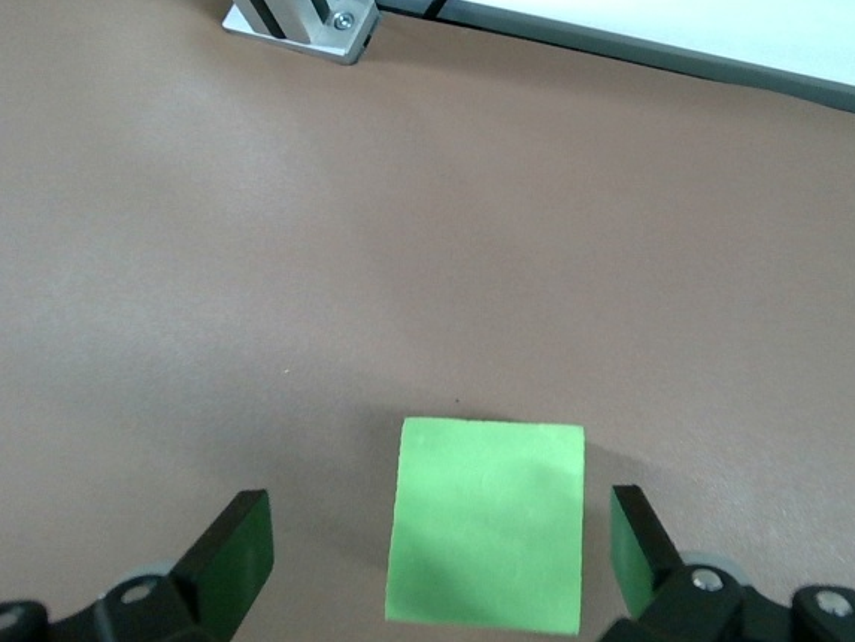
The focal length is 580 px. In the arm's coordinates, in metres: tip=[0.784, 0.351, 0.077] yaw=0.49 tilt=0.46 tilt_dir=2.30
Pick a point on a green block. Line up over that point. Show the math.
Green block: at (487, 542)
Going straight down, the gripper lands at: (450, 495)
Offset right in the picture: about 0.011 m
Offset up in the picture: about -0.013 m
Picture right, in the arm's axes = (cos(yaw), sin(yaw)) = (cos(0.49), sin(0.49)) = (0.882, 0.471)
Picture up, in the arm's axes = (-sin(yaw), cos(yaw)) = (-0.471, 0.882)
Move = offset right * picture right + offset up * picture up = 0.011 * (0.882, 0.471) + (-0.013) * (-0.471, 0.882) = (0.016, -0.006) m
Target = tip + move = (0.784, 0.351) + (0.016, -0.006) = (0.800, 0.345) m
Distance to move = sqrt(0.016^2 + (-0.006)^2) = 0.017 m
Lined up to begin with (within 0.02 m)? 0.017 < 0.02, so yes
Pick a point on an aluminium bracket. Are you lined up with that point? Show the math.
Aluminium bracket: at (293, 0)
Going straight down, the gripper lands at: (450, 495)
Offset right in the picture: about -0.084 m
Offset up in the picture: about 0.233 m
Picture right, in the arm's axes = (cos(yaw), sin(yaw)) = (cos(0.49), sin(0.49)) = (0.882, 0.471)
Picture up, in the arm's axes = (-sin(yaw), cos(yaw)) = (-0.471, 0.882)
Move = offset right * picture right + offset up * picture up = -0.084 * (0.882, 0.471) + 0.233 * (-0.471, 0.882) = (-0.184, 0.166) m
Target = tip + move = (0.784, 0.351) + (-0.184, 0.166) = (0.600, 0.517) m
Distance to move = sqrt((-0.184)^2 + 0.166^2) = 0.248 m
Lined up (within 0.02 m)? 0.248 >= 0.02, so no
